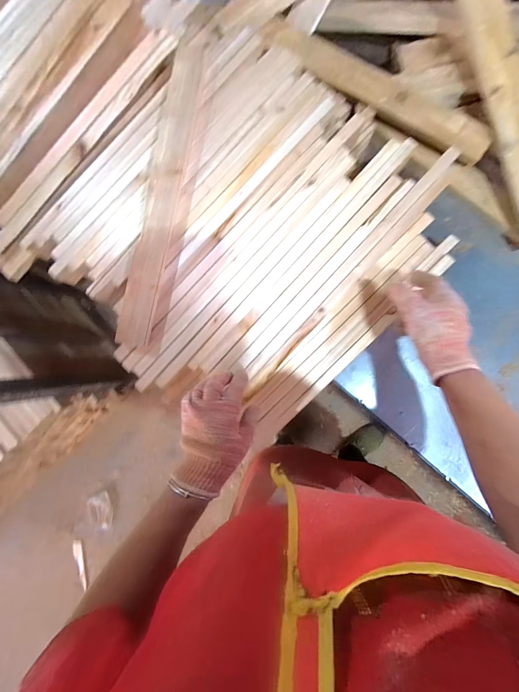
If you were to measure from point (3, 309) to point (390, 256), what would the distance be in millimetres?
1082

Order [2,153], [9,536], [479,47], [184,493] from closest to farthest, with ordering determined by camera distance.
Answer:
[184,493]
[479,47]
[2,153]
[9,536]

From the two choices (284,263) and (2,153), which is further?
(2,153)

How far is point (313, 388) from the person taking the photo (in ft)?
1.67

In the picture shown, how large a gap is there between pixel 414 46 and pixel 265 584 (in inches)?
31.84

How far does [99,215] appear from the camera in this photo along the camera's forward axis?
1.643ft

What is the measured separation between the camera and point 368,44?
57.5cm

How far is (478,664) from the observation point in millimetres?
149

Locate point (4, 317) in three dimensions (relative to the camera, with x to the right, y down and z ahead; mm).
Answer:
(-764, -85, 867)

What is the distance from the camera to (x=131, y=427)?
144.6 centimetres

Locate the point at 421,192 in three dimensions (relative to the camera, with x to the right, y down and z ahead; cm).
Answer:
(25.6, -24.3, 45.9)

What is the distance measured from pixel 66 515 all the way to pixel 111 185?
4.924 feet

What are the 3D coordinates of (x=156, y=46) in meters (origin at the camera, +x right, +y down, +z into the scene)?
(-0.183, -0.533, 0.515)

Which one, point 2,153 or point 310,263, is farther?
point 2,153

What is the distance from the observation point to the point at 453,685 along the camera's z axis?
0.467 feet

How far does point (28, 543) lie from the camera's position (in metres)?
1.50

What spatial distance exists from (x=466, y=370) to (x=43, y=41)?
35.58 inches

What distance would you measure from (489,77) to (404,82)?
12.6 cm

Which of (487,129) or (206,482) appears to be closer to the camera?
(206,482)

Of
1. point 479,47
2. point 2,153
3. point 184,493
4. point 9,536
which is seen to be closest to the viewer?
point 184,493

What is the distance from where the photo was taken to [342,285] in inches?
18.08

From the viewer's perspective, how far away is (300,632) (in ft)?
0.52

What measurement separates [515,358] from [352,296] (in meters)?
0.33
